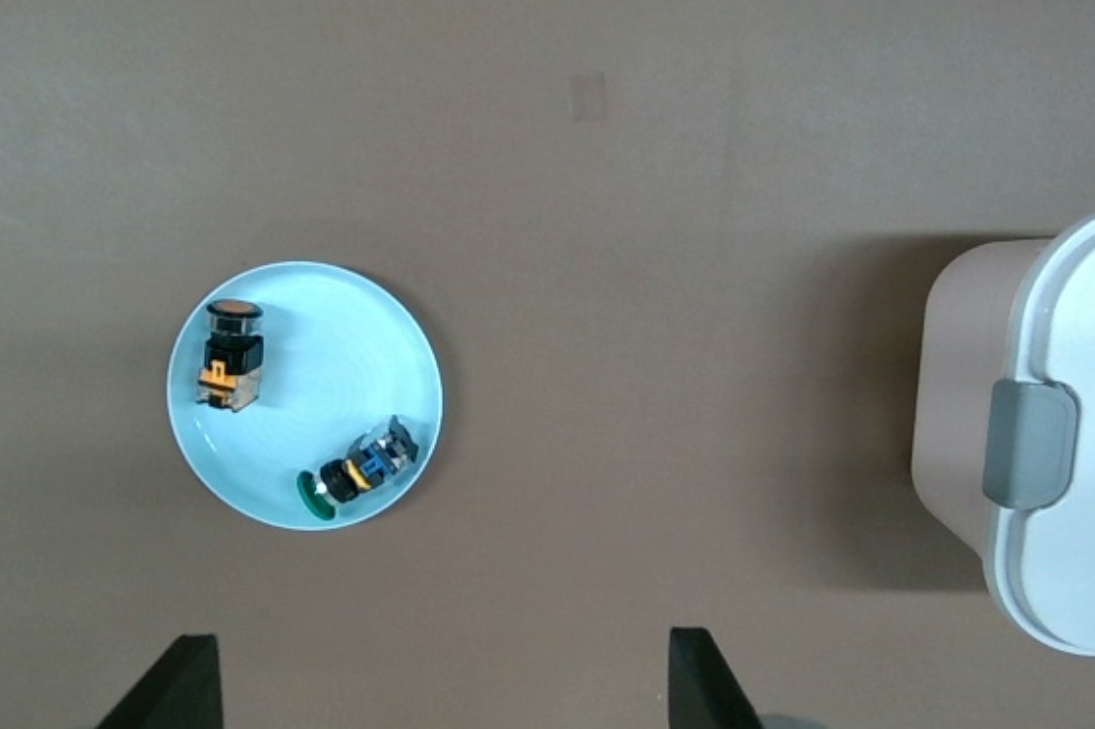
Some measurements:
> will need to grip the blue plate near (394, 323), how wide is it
About 7.2 in
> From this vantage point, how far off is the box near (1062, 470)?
About 14.5 in
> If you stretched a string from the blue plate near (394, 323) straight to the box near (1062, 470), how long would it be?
About 15.0 in
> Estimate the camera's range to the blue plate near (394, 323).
About 20.1 in
